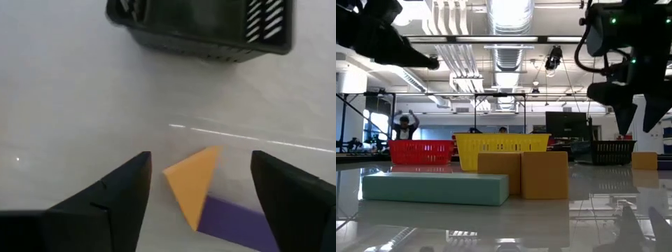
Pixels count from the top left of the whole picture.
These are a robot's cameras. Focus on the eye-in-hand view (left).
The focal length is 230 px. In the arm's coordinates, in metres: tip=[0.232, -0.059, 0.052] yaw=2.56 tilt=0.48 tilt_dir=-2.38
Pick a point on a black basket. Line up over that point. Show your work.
Black basket: pixel (201, 27)
Spot straight below the gripper: (194, 160)
Error right in the image ≈ 0.010 m
Error up in the image ≈ 0.106 m
Image right, in the arm's axes = (cos(yaw), sin(yaw)) = (cos(2.56), sin(2.56)) = (-0.836, 0.549)
Image up, in the arm's axes = (-sin(yaw), cos(yaw)) = (-0.549, -0.836)
Move = error right * image right + error up * image up = 0.010 * (-0.836, 0.549) + 0.106 * (-0.549, -0.836) = (-0.067, -0.083) m
New position = tip + move = (0.232, -0.059) + (-0.067, -0.083) = (0.165, -0.142) m
Length of the move = sqrt((-0.067)^2 + (-0.083)^2) = 0.107 m
Already lined up (within 0.02 m)? 0.107 >= 0.02, so no
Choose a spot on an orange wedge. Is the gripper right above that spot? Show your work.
Orange wedge: pixel (193, 183)
Spot straight below the gripper: (194, 160)
Error right in the image ≈ -0.001 m
Error up in the image ≈ -0.015 m
Image right, in the arm's axes = (cos(yaw), sin(yaw)) = (cos(2.56), sin(2.56)) = (-0.836, 0.549)
Image up, in the arm's axes = (-sin(yaw), cos(yaw)) = (-0.549, -0.836)
Move = error right * image right + error up * image up = -0.001 * (-0.836, 0.549) + (-0.015) * (-0.549, -0.836) = (0.009, 0.012) m
New position = tip + move = (0.232, -0.059) + (0.009, 0.012) = (0.241, -0.047) m
Length of the move = sqrt(0.009^2 + 0.012^2) = 0.015 m
Lined up (within 0.02 m)? 0.015 < 0.02, so yes
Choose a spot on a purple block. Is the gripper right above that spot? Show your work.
Purple block: pixel (237, 223)
Spot straight below the gripper: (194, 160)
Error right in the image ≈ 0.035 m
Error up in the image ≈ -0.048 m
Image right, in the arm's axes = (cos(yaw), sin(yaw)) = (cos(2.56), sin(2.56)) = (-0.836, 0.549)
Image up, in the arm's axes = (-sin(yaw), cos(yaw)) = (-0.549, -0.836)
Move = error right * image right + error up * image up = 0.035 * (-0.836, 0.549) + (-0.048) * (-0.549, -0.836) = (-0.003, 0.059) m
New position = tip + move = (0.232, -0.059) + (-0.003, 0.059) = (0.229, 0.000) m
Length of the move = sqrt((-0.003)^2 + 0.059^2) = 0.059 m
Lined up (within 0.02 m)? 0.059 >= 0.02, so no
